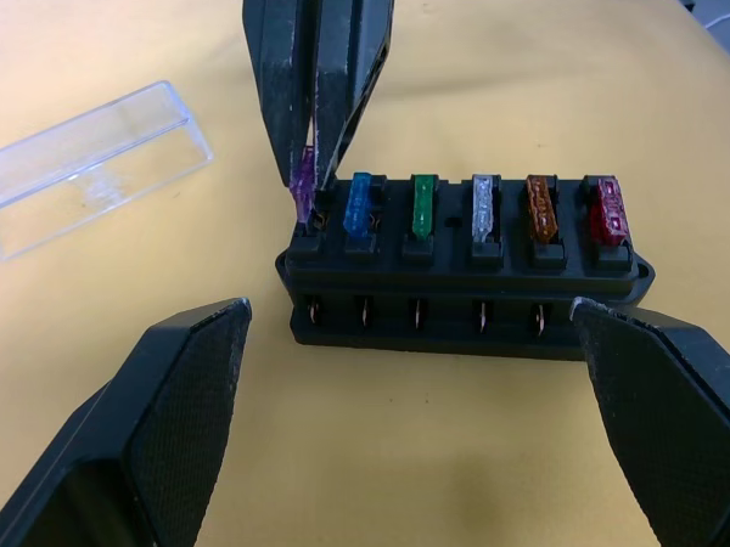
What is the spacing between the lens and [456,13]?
0.253 m

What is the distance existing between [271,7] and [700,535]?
129 mm

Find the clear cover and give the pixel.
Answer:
(89, 165)

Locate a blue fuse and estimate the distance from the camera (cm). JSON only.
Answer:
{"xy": [359, 207], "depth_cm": 12.9}

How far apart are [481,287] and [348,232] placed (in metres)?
0.038

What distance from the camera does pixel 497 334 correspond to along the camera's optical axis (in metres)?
0.134

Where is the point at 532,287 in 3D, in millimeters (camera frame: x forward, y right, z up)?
(124, 44, -4)

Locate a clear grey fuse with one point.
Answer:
(482, 209)

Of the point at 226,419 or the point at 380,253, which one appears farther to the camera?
the point at 380,253

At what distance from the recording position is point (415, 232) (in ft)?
0.412

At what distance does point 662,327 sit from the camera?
0.074 m

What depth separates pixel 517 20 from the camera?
24.3 centimetres

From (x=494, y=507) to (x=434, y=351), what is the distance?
0.044 metres

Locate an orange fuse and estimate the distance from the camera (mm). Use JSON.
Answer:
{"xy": [540, 207], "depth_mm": 125}

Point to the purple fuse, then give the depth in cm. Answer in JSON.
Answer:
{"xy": [303, 191], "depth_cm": 12.6}

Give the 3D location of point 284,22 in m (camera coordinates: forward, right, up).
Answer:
(0.112, -0.019, 0.059)

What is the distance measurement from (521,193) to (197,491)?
0.111m

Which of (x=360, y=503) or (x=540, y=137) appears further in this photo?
(x=540, y=137)

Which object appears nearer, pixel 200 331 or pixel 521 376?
pixel 200 331

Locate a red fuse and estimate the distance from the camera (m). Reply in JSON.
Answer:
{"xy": [607, 209], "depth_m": 0.123}

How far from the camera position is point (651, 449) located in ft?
0.237

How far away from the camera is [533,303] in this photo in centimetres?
12.6

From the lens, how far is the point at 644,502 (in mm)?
75
